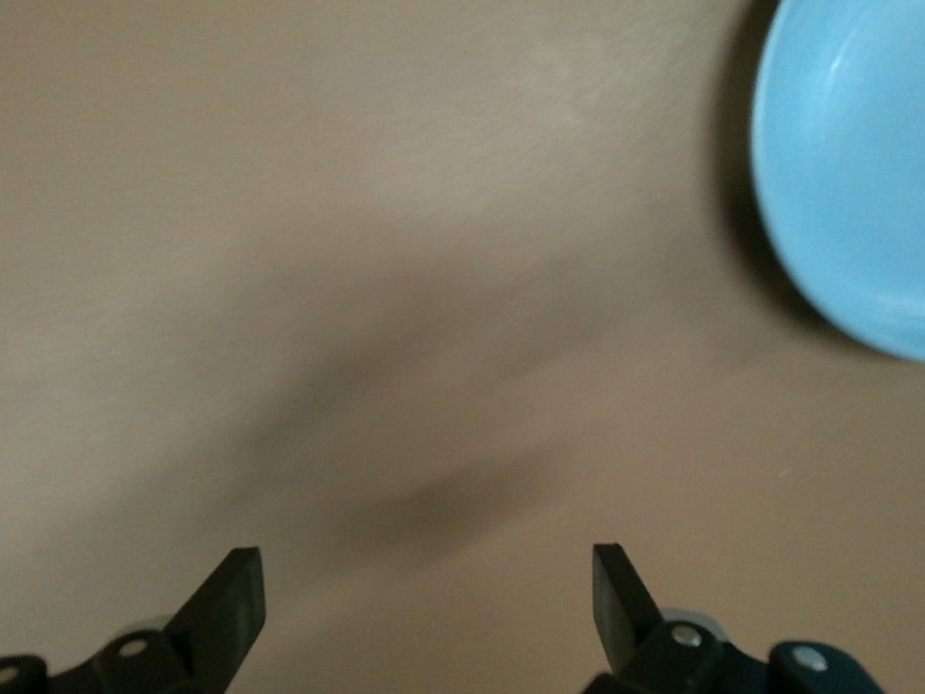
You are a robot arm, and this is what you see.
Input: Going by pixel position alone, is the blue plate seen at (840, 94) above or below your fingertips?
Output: above
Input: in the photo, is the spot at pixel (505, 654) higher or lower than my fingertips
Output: lower
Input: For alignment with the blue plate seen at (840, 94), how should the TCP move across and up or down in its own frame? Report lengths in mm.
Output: 158 mm to the right / 152 mm up
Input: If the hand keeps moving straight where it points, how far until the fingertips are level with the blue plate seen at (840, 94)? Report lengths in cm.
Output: 7.0 cm
